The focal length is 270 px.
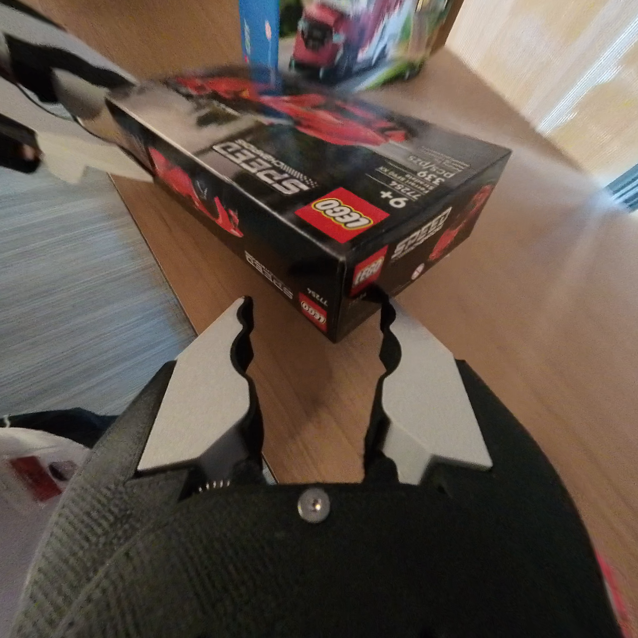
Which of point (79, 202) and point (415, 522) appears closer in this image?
point (415, 522)

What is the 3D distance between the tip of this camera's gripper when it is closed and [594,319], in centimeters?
34.7

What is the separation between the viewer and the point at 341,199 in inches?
4.90

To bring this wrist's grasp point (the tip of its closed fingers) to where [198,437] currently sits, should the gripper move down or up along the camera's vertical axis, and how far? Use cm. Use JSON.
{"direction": "down", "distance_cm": 4.3}

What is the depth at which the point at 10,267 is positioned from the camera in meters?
1.314

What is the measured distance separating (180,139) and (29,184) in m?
2.147

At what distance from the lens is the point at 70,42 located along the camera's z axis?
7.71 inches

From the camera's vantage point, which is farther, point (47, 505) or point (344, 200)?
point (47, 505)

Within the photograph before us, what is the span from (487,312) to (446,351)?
0.223 metres

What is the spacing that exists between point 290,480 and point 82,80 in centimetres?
34.4

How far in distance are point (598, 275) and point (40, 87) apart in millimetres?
593

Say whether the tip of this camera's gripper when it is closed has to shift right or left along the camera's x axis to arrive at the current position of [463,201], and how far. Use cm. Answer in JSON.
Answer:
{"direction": "right", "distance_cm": 8.1}

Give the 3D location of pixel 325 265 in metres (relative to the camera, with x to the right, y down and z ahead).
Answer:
(0.003, -0.022, 0.111)

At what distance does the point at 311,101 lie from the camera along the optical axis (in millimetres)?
195

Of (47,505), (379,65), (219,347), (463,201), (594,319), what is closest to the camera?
(219,347)

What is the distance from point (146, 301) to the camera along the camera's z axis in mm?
1385

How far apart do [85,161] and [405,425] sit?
26.4 cm

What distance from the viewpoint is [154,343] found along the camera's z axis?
1.315 metres

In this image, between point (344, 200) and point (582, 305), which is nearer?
point (344, 200)

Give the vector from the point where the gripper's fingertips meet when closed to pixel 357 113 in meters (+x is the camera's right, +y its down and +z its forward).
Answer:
(0.028, -0.127, 0.030)

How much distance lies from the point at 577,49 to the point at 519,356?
462 mm

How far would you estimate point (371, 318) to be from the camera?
246mm

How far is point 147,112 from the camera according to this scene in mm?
176

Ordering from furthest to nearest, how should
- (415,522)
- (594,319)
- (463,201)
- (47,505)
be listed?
(594,319), (47,505), (463,201), (415,522)

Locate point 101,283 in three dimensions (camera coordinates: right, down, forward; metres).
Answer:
(-1.116, -0.182, 1.375)

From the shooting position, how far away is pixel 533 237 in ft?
1.100

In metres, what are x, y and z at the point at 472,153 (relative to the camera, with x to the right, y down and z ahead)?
(0.089, -0.096, 0.155)
